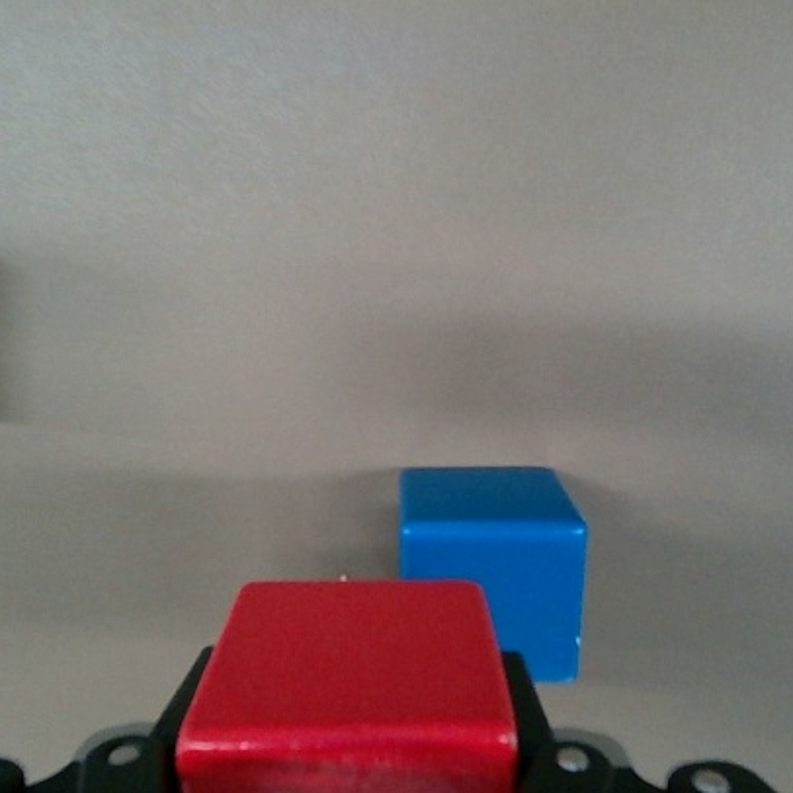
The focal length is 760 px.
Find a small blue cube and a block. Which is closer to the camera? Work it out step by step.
Small blue cube: at (502, 530), depth ≈ 19.9 cm
Block: at (346, 747), depth ≈ 11.2 cm
Compare the depths: 11.2 < 19.9
Answer: block
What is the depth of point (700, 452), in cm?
24.2
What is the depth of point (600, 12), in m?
0.209
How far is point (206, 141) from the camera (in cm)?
21.6
